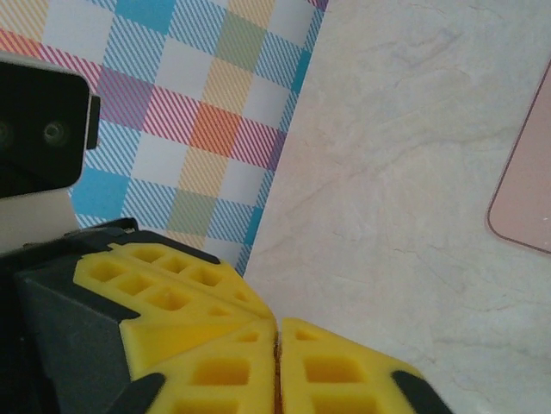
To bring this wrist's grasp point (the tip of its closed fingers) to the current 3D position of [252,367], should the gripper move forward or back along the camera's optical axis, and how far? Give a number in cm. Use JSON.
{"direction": "back", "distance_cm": 2.7}

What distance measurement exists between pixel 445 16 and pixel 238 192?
1.557 feet

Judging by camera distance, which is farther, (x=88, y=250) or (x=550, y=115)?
(x=550, y=115)

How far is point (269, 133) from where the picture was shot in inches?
28.37

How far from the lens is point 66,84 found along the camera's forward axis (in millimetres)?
109

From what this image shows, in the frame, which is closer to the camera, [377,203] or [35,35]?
[377,203]

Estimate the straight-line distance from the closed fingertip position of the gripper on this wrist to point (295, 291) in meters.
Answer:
0.436

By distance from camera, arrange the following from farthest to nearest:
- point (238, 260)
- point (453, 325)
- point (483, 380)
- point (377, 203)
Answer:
point (238, 260) > point (377, 203) > point (453, 325) > point (483, 380)

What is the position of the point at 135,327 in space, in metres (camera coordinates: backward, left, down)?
(-0.083, 0.033, 0.029)

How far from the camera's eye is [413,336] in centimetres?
32.7

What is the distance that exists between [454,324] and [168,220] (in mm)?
535

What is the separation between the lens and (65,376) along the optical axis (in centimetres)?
9.4

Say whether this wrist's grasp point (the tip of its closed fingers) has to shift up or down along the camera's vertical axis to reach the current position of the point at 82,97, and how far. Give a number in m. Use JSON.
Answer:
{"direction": "up", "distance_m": 0.073}

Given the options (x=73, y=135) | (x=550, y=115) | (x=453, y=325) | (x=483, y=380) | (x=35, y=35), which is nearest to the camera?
(x=73, y=135)

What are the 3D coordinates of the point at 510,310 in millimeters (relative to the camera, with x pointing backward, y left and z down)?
(-260, -185, 79)

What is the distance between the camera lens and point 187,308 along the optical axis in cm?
9.5

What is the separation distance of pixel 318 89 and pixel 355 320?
15.20 inches

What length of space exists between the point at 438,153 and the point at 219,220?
0.477 metres

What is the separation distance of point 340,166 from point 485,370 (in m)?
0.298

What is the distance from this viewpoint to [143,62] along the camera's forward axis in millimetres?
592

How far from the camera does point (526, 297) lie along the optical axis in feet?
0.829

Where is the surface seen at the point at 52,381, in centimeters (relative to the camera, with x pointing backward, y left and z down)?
(-10.3, 6.8, 5.3)

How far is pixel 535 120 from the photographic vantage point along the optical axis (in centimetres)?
19.4

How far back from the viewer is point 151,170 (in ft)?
2.102

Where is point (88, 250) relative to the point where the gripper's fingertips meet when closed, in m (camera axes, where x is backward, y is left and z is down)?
(-0.028, 0.067, -0.020)

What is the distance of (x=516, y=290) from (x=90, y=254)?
29.4cm

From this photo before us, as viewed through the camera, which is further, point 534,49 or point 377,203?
point 377,203
